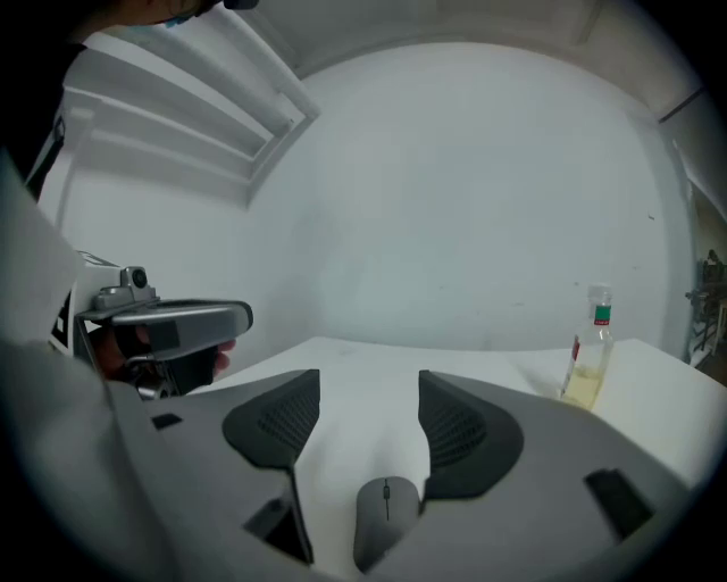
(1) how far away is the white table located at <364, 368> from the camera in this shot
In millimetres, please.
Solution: 401 millimetres
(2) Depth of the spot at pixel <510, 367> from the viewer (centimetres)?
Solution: 31.6 centimetres
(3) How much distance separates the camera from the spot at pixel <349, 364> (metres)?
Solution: 0.425 metres
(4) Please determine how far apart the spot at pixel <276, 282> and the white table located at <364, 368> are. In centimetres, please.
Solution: 61.9 centimetres
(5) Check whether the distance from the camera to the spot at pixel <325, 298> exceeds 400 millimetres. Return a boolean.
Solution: true
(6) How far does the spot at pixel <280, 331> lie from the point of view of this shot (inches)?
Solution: 32.0 inches
